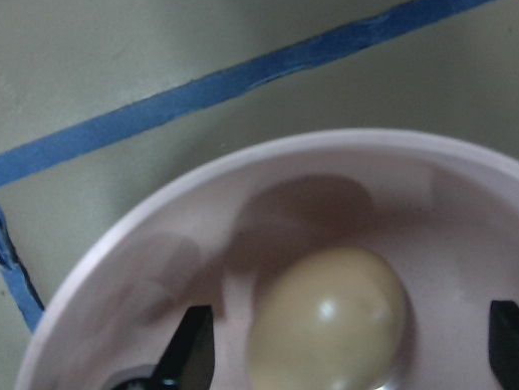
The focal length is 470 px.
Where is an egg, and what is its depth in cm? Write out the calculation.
Pixel: (327, 325)
Edge pixels: (254, 318), (405, 318)
Span in pixels = 405 - 254 = 151 px
Real span ~ 4.9 cm
Distance = focal length * real span / span in pixels = 470 * 4.9 / 151 = 15.3 cm
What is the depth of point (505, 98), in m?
0.17
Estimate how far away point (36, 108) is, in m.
0.15
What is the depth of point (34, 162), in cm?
15.1
